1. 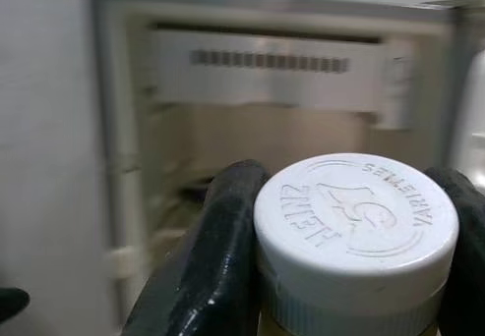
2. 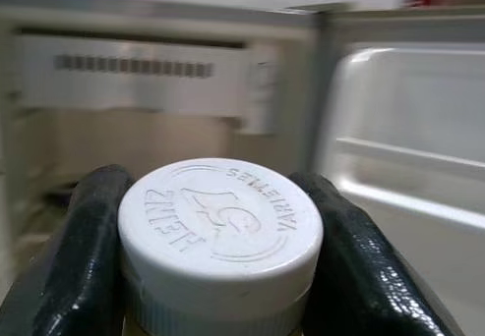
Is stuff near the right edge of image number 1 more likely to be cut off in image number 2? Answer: No.
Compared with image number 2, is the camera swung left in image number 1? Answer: Yes.
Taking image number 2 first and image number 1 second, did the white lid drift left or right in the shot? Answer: Right.
